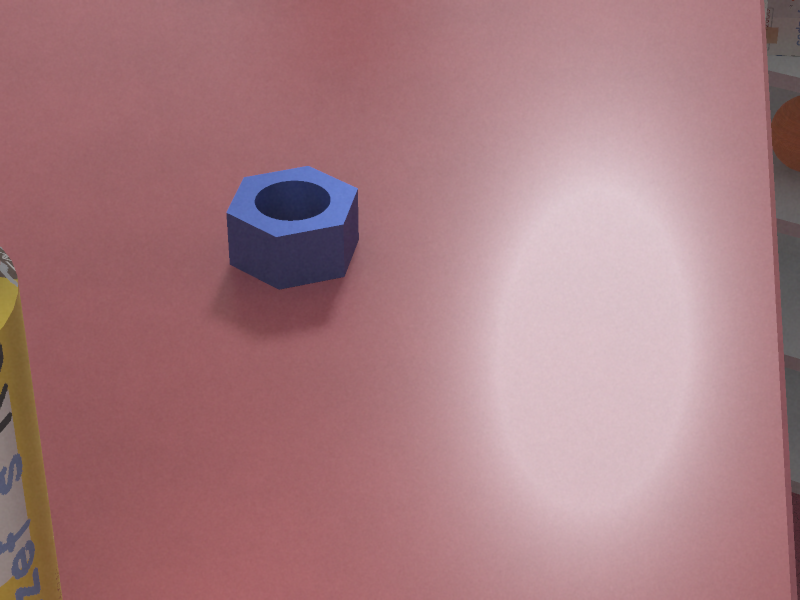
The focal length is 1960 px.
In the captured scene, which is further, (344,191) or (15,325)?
(344,191)

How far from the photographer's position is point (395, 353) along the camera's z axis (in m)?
0.600

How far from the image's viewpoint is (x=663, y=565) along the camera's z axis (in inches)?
20.54

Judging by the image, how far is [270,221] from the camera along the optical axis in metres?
0.625

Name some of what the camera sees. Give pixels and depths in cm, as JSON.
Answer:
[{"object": "nut", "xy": [293, 227], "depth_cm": 62.2}]

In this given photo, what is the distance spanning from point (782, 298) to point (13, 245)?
137.2 cm

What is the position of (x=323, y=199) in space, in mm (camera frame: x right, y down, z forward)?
(-25, -33, 644)

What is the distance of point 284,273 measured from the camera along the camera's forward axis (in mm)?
626

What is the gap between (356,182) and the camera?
0.683 meters

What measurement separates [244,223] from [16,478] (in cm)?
22.3

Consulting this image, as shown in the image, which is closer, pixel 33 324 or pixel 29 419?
pixel 29 419

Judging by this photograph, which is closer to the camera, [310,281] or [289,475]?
[289,475]

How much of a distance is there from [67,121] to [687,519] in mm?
299

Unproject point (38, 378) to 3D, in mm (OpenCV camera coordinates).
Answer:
(-109, 24, 591)

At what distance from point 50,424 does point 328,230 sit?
0.110 meters

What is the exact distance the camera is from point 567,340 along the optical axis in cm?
60.6

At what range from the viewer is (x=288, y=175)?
0.648 metres

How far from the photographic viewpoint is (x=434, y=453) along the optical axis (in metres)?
0.561
